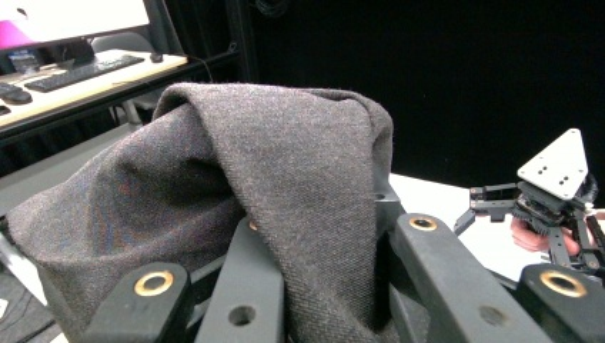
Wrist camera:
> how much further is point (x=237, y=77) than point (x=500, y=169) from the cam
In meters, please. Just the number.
0.321
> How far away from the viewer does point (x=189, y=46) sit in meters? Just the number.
1.313
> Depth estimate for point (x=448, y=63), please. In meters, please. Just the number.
1.073
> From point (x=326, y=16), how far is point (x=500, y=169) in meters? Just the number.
0.898
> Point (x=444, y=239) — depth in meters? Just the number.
0.070
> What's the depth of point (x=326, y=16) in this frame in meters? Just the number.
1.210
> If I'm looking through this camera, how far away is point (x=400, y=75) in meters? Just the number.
1.182
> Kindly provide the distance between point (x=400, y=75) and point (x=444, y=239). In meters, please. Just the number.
1.225
